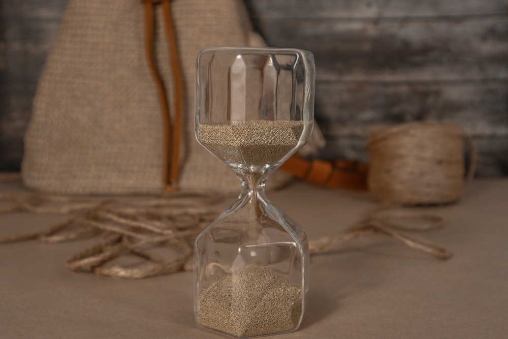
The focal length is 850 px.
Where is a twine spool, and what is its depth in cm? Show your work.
Position in the image: (418, 163)
Opposite edges: (370, 168), (475, 157)
Size in pixels = sqrt((475 - 370)^2 + (168 - 157)^2) = 106 px
Physical size ≈ 9.0 cm
Depth = focal length * physical size / size in pixels = 850 * 9.0 / 106 = 72.2 cm
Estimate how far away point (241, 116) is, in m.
0.462
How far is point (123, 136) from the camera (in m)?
0.749
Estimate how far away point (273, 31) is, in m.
0.845
